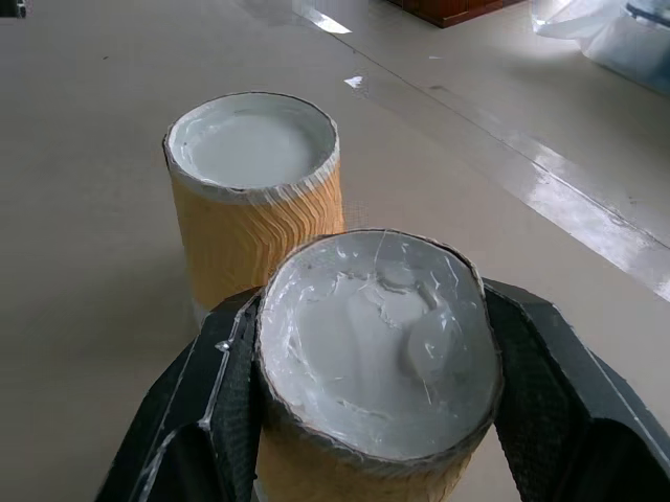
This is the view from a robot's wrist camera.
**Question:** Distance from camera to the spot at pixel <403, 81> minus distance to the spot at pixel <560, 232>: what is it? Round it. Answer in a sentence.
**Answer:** The front-to-back separation from the spot at pixel <560, 232> back to the spot at pixel <403, 81> is 9 centimetres.

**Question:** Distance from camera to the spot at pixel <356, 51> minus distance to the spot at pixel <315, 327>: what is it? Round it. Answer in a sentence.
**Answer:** The front-to-back separation from the spot at pixel <315, 327> back to the spot at pixel <356, 51> is 24 centimetres.

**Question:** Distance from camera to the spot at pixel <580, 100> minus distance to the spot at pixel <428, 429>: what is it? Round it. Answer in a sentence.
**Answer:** The front-to-back separation from the spot at pixel <428, 429> back to the spot at pixel <580, 100> is 23 centimetres.

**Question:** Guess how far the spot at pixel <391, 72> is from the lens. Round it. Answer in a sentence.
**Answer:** Looking through the camera, the spot at pixel <391, 72> is about 31 centimetres away.

